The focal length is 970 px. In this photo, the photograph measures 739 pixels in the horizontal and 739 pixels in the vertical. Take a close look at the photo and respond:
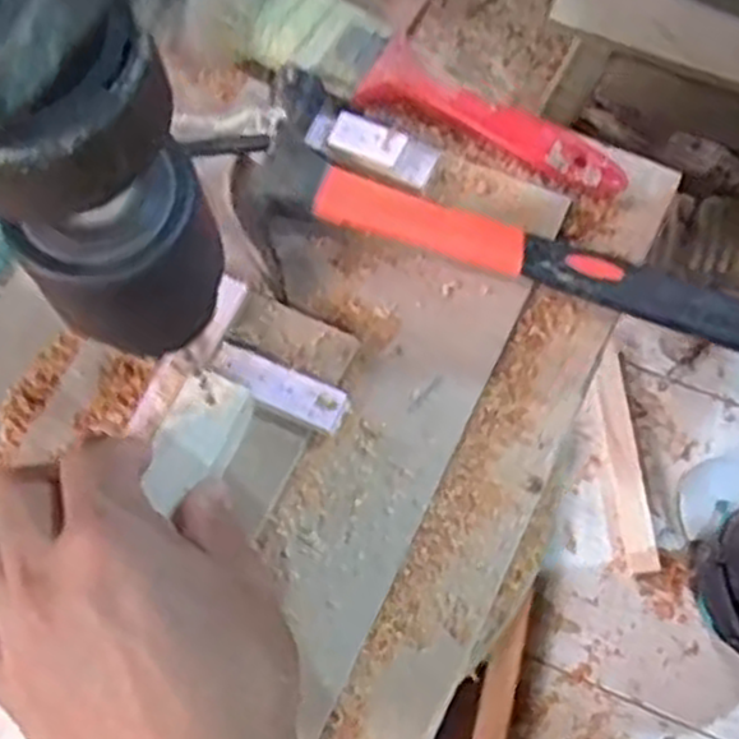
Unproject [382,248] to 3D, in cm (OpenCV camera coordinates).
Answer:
(0.6, -5.2, 42.6)

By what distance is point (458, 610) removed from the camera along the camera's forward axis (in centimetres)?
37.1

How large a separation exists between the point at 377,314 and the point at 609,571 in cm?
52.0

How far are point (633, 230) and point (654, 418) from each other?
503mm

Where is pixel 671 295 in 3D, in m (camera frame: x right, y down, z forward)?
(0.126, -0.030, 0.403)

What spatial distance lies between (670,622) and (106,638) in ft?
2.134

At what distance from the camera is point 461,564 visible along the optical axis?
377 mm

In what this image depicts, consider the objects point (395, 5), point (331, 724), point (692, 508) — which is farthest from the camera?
point (395, 5)

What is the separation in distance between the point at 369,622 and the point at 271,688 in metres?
0.082

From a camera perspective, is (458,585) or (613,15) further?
(613,15)

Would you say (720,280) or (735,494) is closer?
(735,494)

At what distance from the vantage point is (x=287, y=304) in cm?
41.4

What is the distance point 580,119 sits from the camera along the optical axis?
1.030m

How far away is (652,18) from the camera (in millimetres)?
769

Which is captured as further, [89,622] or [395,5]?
[395,5]

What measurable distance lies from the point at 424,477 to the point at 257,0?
0.786 ft

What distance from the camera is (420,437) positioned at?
0.392m

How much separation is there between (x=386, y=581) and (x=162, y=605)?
110 mm

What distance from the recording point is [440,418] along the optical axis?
39.7cm

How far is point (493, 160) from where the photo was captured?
0.447 meters

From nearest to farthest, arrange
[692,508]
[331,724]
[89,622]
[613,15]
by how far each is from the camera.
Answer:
[89,622]
[331,724]
[613,15]
[692,508]

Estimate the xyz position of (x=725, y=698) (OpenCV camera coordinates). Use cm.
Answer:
(30.3, 28.0, 79.7)

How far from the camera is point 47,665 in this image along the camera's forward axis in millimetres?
295
